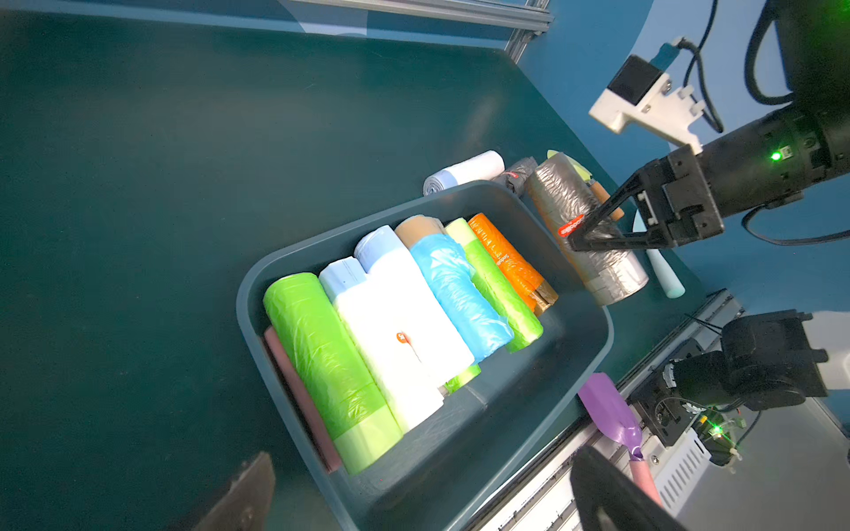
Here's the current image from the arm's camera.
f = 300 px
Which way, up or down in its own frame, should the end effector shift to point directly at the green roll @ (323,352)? Down.
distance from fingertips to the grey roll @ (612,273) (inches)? 10.9 inches.
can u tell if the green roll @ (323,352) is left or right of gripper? Left.
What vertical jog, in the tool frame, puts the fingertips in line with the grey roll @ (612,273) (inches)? 1.3 inches down.
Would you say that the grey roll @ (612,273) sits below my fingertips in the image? No.
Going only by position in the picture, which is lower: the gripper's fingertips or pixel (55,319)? The gripper's fingertips.
